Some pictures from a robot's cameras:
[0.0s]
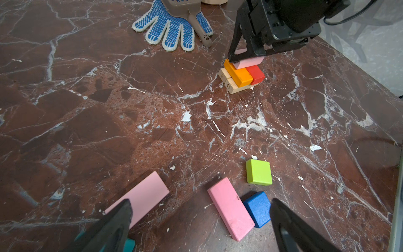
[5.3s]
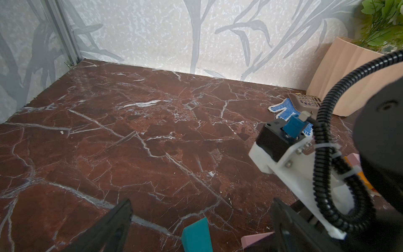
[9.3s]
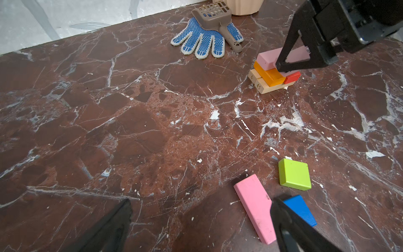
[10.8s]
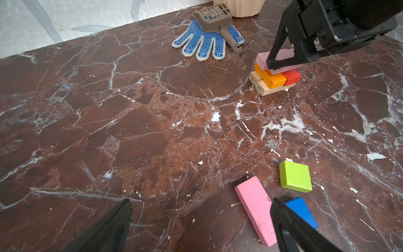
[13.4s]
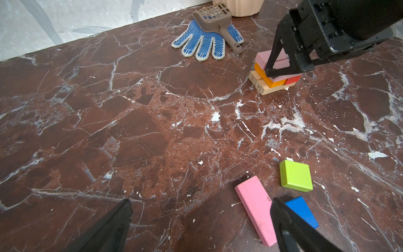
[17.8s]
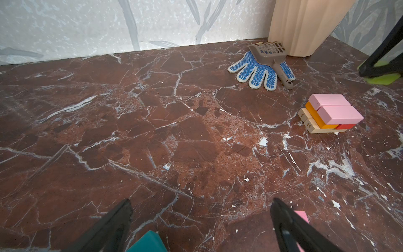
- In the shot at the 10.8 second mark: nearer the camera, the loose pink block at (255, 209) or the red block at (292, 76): The loose pink block
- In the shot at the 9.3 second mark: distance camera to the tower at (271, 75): 25cm
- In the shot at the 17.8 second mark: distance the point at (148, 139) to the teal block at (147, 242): 14cm
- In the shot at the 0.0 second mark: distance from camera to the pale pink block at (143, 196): 16cm
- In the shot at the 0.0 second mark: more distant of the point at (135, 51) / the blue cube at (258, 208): The point at (135, 51)
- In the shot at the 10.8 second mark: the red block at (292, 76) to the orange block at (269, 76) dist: 4cm
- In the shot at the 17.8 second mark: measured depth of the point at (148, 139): 25cm
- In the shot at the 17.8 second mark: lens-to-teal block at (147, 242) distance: 14cm
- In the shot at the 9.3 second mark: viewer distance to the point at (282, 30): 39cm
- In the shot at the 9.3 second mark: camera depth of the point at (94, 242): 6cm
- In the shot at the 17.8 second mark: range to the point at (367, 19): 53cm
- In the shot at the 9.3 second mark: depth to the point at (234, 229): 16cm
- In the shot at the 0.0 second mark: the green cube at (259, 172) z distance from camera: 20cm
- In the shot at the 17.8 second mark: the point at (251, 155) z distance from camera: 24cm
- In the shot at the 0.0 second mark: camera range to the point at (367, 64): 48cm
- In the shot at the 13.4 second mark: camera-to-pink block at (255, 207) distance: 16cm
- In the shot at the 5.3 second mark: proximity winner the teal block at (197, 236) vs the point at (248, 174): The teal block at (197, 236)
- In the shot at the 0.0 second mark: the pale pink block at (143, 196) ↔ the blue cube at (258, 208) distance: 14cm
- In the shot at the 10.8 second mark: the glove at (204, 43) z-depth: 34cm
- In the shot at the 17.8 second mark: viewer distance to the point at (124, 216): 9cm
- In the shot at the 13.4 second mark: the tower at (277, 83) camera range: 25cm
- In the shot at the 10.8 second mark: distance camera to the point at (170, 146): 21cm
